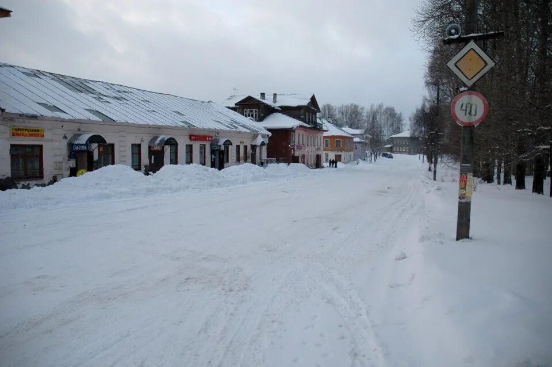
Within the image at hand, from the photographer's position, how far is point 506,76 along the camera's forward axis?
14680 millimetres

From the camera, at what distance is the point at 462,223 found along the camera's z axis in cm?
711

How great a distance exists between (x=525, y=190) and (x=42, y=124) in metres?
23.3

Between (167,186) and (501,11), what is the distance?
15.7m

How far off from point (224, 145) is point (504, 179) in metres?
21.1

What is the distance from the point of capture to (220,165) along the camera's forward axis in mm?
33969

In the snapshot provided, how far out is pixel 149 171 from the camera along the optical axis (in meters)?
25.6

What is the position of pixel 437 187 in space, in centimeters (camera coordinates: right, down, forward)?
(837, 19, 1984)

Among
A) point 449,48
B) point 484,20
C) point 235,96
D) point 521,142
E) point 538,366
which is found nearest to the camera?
point 538,366

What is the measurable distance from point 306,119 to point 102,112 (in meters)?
33.0

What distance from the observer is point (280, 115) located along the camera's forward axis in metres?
49.6

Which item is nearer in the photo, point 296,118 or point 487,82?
point 487,82

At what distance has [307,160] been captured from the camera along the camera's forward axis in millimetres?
54125

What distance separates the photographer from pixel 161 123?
26562 millimetres

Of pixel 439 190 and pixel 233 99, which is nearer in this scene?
pixel 439 190

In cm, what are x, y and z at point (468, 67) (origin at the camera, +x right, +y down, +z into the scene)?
(331, -200, 661)

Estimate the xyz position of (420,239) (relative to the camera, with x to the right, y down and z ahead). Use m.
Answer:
(2.94, 1.13, 7.80)

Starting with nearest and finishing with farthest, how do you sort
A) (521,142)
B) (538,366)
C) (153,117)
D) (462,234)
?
(538,366) → (462,234) → (521,142) → (153,117)

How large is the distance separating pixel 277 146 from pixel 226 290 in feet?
138

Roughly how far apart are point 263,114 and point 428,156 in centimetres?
2478

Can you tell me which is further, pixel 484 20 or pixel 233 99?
pixel 233 99

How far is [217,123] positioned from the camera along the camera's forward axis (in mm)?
34156

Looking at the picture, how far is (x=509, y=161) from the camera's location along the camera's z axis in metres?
17.4
